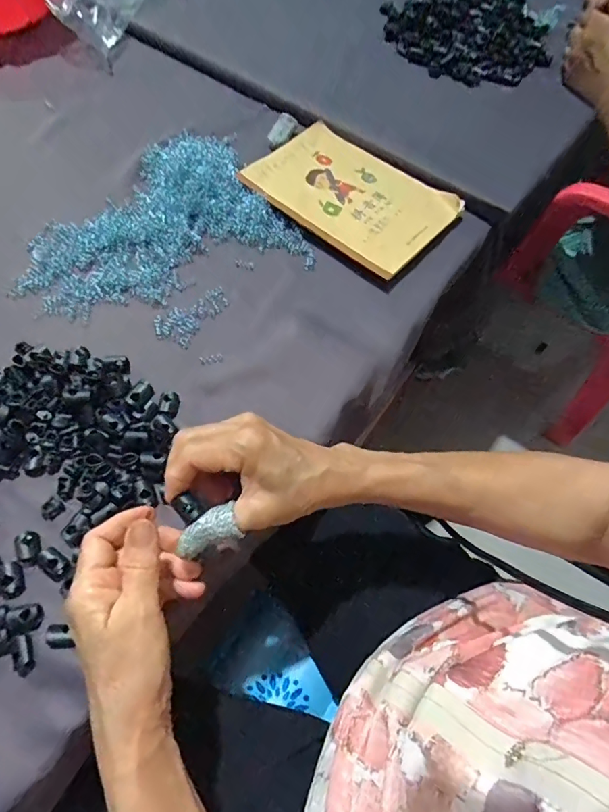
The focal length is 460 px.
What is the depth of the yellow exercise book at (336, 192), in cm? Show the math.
Edge pixels: (238, 176), (463, 210)
Physical size ≈ 24.8 cm
Apparent size = √((463 - 238)² + (210 - 176)²) = 228 px
Distance = focal length · physical size / apparent size = 460 · 24.8 / 228 = 50.0 cm
